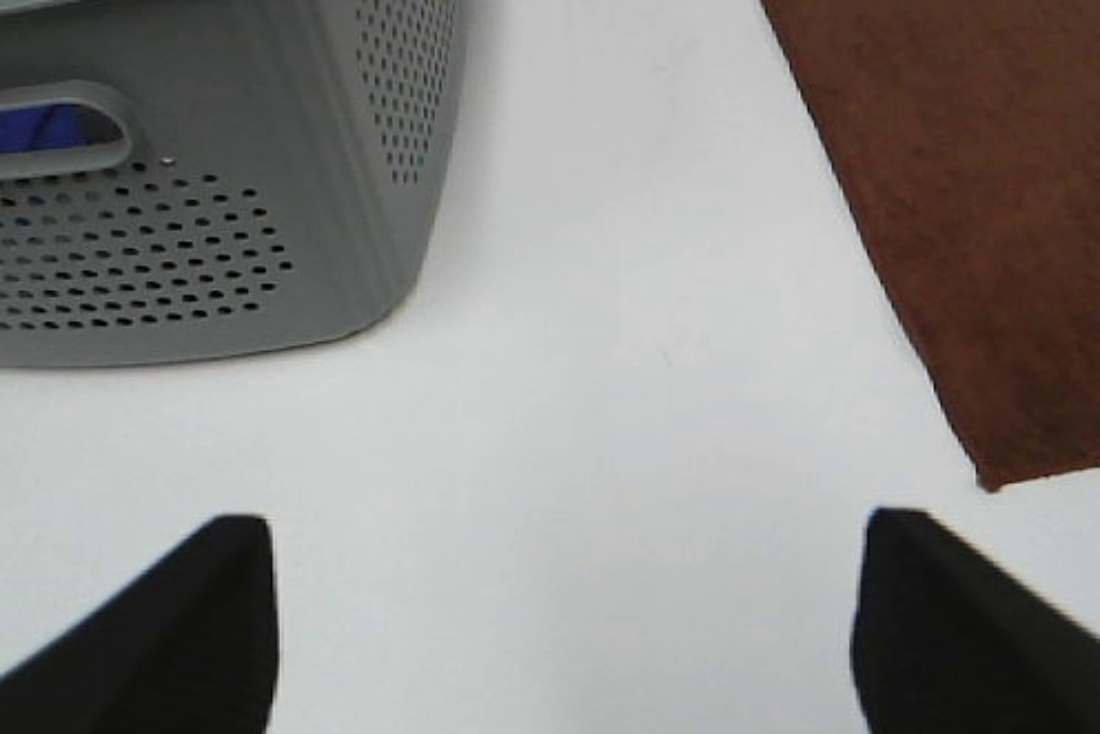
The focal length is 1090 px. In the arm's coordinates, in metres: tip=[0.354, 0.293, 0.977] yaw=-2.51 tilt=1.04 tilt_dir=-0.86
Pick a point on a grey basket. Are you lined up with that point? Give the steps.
Grey basket: pixel (194, 149)
Where the gripper would land, going straight down: below the image
Offset right in the image ≈ -0.140 m
Offset up in the image ≈ 0.222 m
Image right, in the arm's axes = (cos(yaw), sin(yaw)) = (cos(-2.51), sin(-2.51)) = (-0.807, -0.590)
Image up, in the arm's axes = (-sin(yaw), cos(yaw)) = (0.590, -0.807)
Move = offset right * image right + offset up * image up = -0.140 * (-0.807, -0.590) + 0.222 * (0.590, -0.807) = (0.244, -0.097) m
New position = tip + move = (0.354, 0.293) + (0.244, -0.097) = (0.598, 0.196) m
Length of the move = sqrt(0.244^2 + (-0.097)^2) = 0.263 m
Lined up (within 0.02 m)? 0.263 >= 0.02, so no
